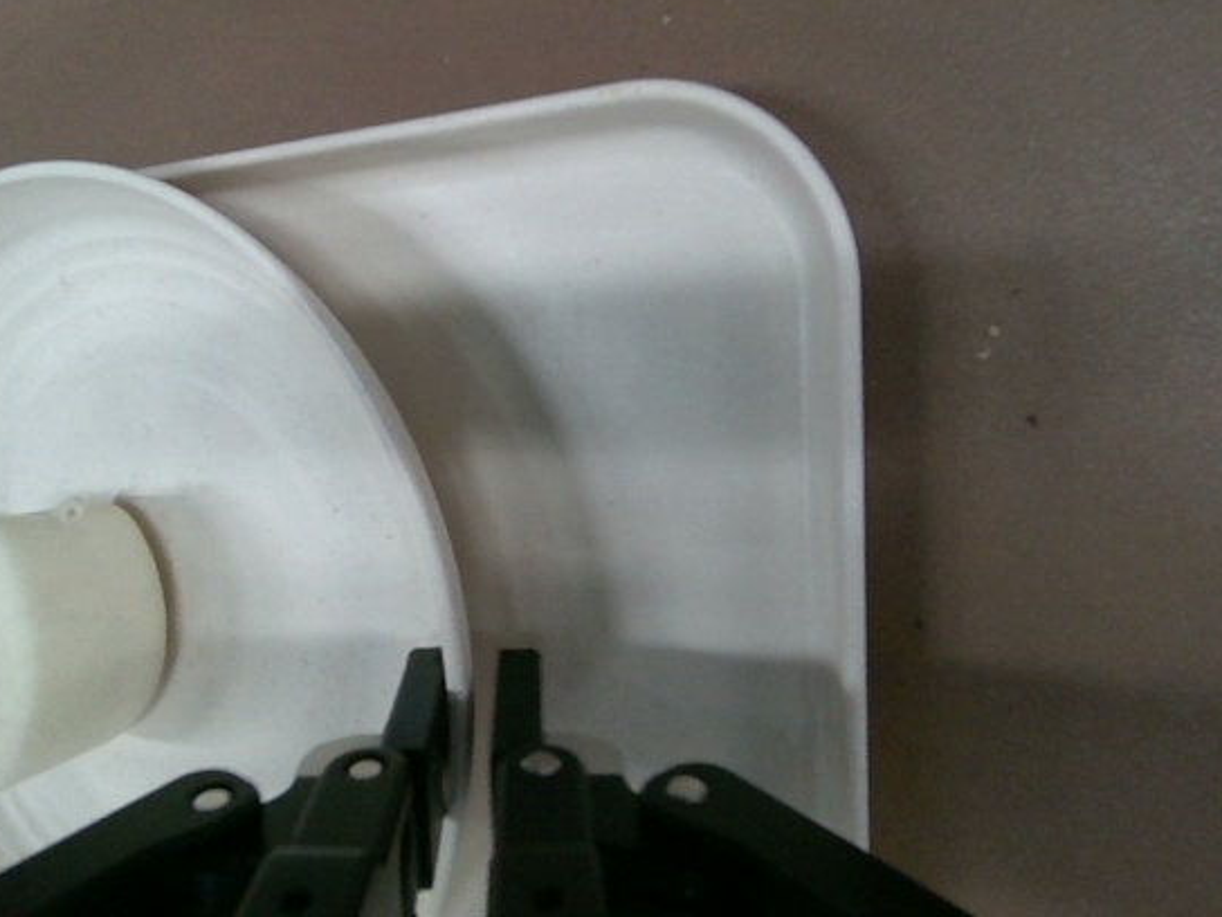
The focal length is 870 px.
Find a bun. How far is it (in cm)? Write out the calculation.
Pixel: (41, 648)
Opposite edges: (9, 514), (52, 766)
Span in pixels = sqrt((52 - 9)^2 + (766 - 514)^2) = 256 px
True span ≈ 5.3 cm
Distance from the camera = focal length * true span / span in pixels = 870 * 5.3 / 256 = 18.0 cm
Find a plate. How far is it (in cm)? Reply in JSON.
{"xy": [144, 353], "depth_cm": 19.4}
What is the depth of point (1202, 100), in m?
0.12
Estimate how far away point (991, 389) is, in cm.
12.9
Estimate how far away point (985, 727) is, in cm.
13.3
